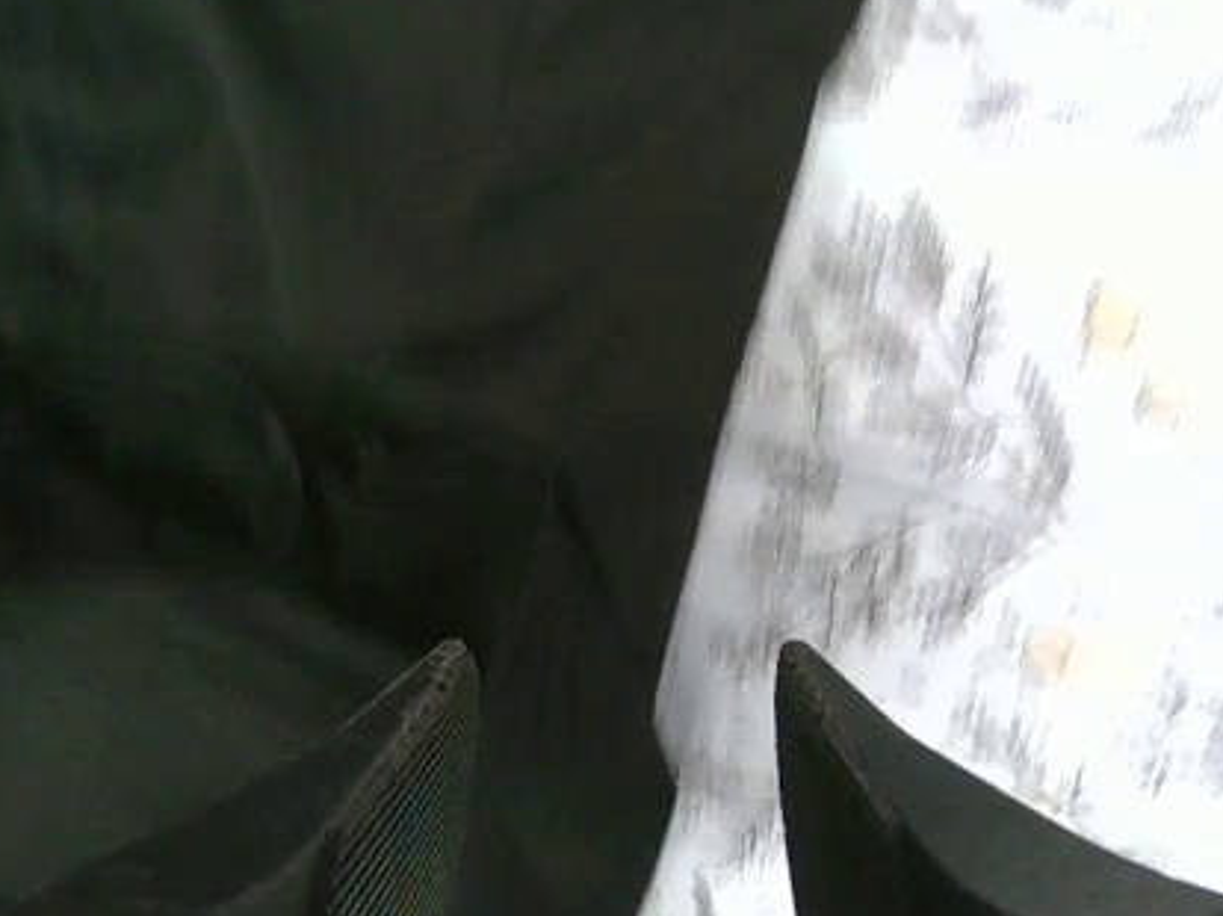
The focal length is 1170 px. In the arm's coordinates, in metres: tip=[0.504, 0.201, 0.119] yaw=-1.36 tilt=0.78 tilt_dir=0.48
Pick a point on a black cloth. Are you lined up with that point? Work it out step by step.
Black cloth: pixel (367, 125)
Going straight down, the gripper lands at: (751, 544)
Offset right in the image: about -0.082 m
Offset up in the image: about 0.088 m
Image right, in the arm's axes = (cos(yaw), sin(yaw)) = (cos(-1.36), sin(-1.36)) = (0.209, -0.978)
Image up, in the arm's axes = (-sin(yaw), cos(yaw)) = (0.978, 0.209)
Move = offset right * image right + offset up * image up = -0.082 * (0.209, -0.978) + 0.088 * (0.978, 0.209) = (0.069, 0.099) m
Goal = tip + move = (0.504, 0.201) + (0.069, 0.099) = (0.573, 0.300) m
Distance to move = sqrt(0.069^2 + 0.099^2) = 0.121 m
Lined up (within 0.02 m)? 0.121 >= 0.02, so no
